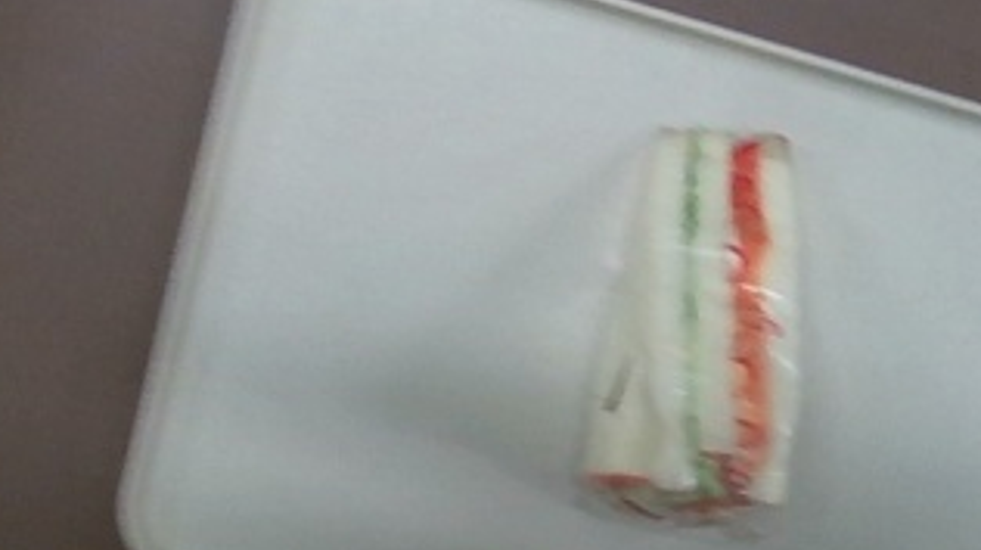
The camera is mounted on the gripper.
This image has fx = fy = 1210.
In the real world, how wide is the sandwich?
0.069 m, roughly.

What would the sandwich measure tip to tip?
Roughly 0.143 m.

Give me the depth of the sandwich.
Approximately 0.428 m.

